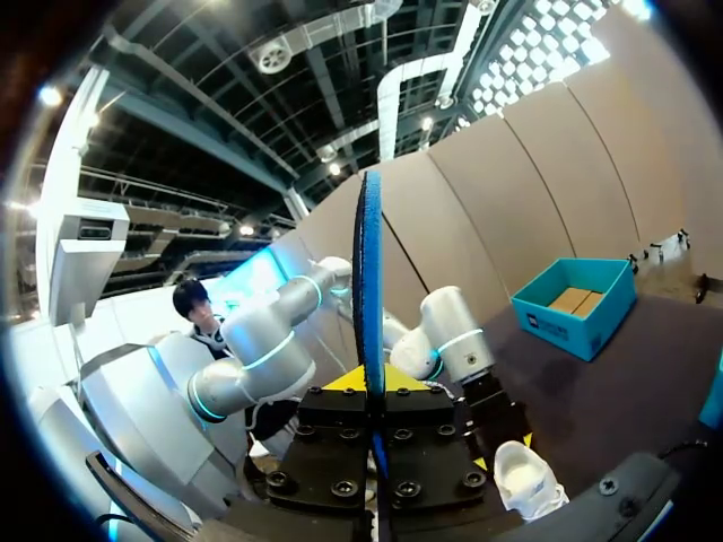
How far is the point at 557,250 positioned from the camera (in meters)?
1.689

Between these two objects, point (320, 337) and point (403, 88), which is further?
point (403, 88)

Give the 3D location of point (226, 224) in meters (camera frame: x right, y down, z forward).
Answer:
(-4.174, -1.486, 5.513)

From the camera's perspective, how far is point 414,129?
18.106ft

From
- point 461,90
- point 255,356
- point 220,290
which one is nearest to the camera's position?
point 255,356

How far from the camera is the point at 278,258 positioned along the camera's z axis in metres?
1.954

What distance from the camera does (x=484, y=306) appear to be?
190.0 centimetres

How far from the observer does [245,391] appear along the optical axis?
0.346 metres

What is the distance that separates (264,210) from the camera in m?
6.116

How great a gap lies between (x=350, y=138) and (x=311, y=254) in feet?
15.595

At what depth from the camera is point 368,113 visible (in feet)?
16.243

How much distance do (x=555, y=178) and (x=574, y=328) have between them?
1.775 meters

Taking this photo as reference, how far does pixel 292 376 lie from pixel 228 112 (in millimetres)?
4806

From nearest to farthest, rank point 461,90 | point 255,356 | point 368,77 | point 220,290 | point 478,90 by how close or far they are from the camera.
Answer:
point 255,356 → point 220,290 → point 368,77 → point 478,90 → point 461,90

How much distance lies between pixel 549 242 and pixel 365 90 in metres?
5.126

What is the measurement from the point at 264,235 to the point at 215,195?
2.221 m

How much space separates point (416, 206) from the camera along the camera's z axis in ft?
5.787

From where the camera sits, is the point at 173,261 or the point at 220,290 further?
the point at 173,261

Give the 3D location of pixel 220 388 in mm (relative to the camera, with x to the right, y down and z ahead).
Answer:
(-294, 209, 339)

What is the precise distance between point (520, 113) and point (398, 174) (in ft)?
4.201

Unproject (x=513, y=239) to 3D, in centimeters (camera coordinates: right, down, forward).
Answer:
(119.2, -33.2, 182.6)

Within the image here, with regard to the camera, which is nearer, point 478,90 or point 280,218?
point 478,90

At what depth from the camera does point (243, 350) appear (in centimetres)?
35.7
